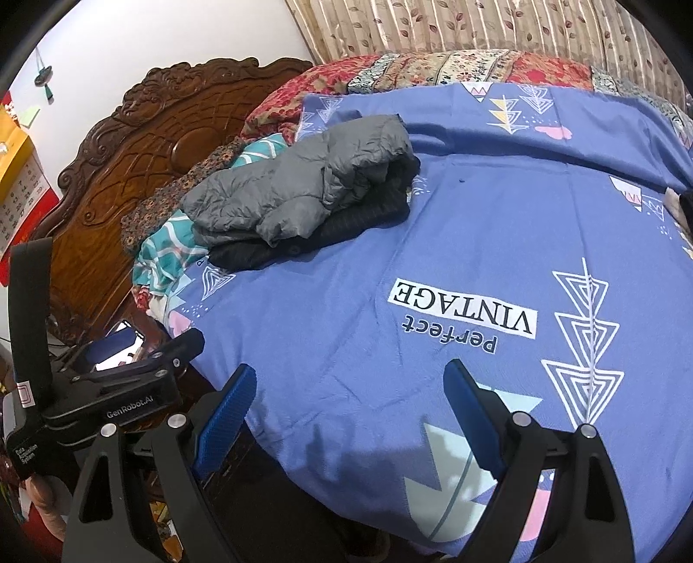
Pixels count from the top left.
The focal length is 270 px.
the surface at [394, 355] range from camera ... 25.4 centimeters
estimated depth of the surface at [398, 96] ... 53.5 centimeters
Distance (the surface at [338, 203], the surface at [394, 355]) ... 25.7 centimeters
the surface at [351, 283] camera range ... 32.9 centimeters
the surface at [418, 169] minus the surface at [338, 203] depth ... 6.6 centimeters
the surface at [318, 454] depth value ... 21.3 centimeters
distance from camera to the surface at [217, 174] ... 47.5 centimeters
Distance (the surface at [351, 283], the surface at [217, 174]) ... 40.1 centimeters
